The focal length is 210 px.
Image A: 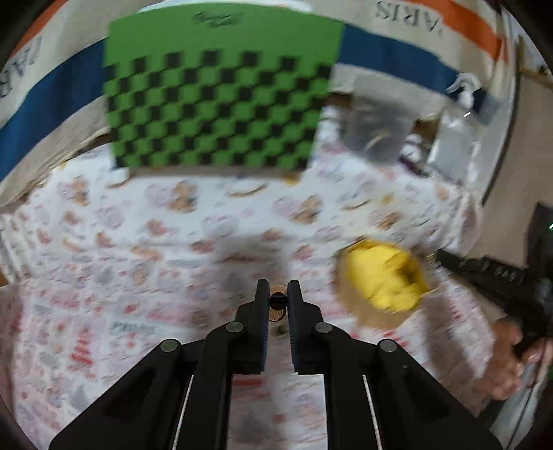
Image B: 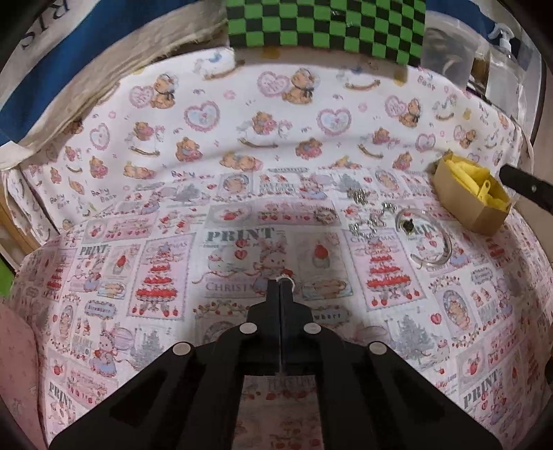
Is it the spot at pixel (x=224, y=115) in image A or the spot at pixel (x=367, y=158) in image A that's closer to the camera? The spot at pixel (x=224, y=115) in image A.
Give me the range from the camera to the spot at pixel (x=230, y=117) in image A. 13.5 centimetres.
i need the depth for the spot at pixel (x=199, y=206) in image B 19.4 centimetres.
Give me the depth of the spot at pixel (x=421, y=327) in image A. 20.9 centimetres.
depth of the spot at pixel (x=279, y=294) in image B 10.6 centimetres.
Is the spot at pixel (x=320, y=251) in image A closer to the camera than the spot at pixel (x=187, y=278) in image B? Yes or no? No.
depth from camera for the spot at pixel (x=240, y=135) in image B 19.6 centimetres.
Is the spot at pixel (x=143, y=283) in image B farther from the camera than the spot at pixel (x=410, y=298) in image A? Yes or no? No.
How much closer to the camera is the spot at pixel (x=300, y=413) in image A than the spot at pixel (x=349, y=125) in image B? 5.8 centimetres.
